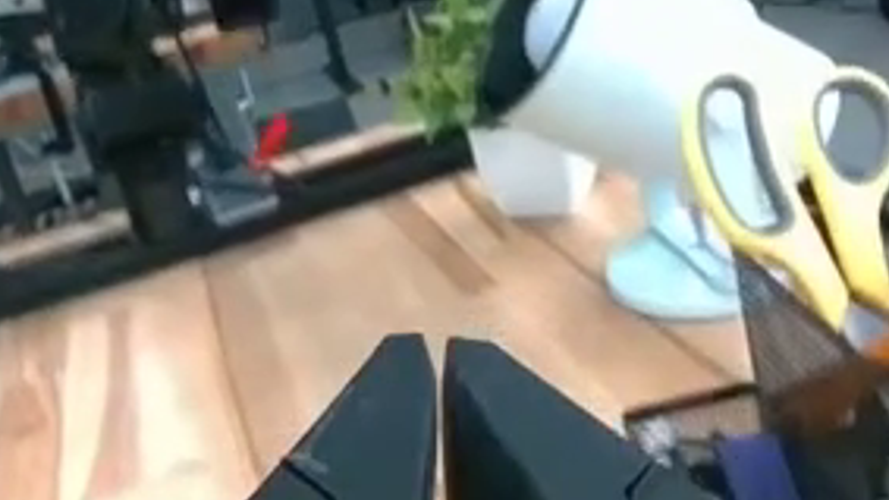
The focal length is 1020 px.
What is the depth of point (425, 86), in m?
0.646
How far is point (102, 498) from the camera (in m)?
0.498
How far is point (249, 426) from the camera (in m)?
0.526
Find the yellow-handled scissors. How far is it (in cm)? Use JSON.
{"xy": [840, 268], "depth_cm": 34.2}
